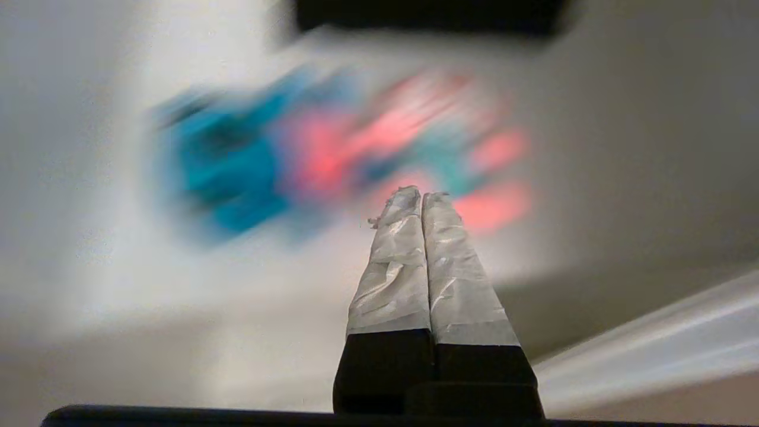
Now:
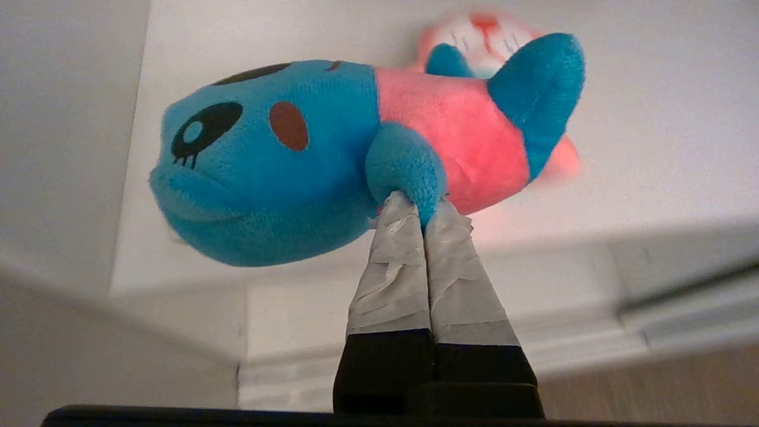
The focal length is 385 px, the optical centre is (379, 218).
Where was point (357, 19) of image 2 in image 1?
[352, 54]
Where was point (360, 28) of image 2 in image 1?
[355, 62]
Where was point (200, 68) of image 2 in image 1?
[209, 94]
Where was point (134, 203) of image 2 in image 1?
[146, 213]
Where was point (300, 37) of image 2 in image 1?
[300, 69]
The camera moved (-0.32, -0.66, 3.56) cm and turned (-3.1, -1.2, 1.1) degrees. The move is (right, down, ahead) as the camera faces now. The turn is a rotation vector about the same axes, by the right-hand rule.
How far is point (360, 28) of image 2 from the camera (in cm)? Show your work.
Match in image 1: (355, 62)
Lens distortion: small
Corrected for the turn = (355, 62) rotated by (3.1, 1.2, -1.1) degrees = (359, 38)
Parallax in y = 38 - 28 = 10 px
Pixels from centre = 38 - 218 = -180 px
Depth = (focal length * move down - pixels from centre * move ahead) / parallax = (385 * (-0.66) - (-180) * 3.56) / 10 = (-254.1 - (-640.8)) / 10 = 386.7 / 10 = 38.7 cm
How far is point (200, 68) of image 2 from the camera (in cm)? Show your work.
Match in image 1: (209, 94)
Lens distortion: small
Corrected for the turn = (209, 94) rotated by (3.1, 1.2, -1.1) degrees = (213, 75)
Parallax in x = 213 - 200 = 13 px
Pixels from centre = 213 - 379 = -166 px
Depth = (focal length * move right - pixels from centre * move ahead) / parallax = (385 * (-0.32) - (-166) * 3.56) / 13 = (-123.2 - (-590.96)) / 13 = 467.76 / 13 = 36.0 cm
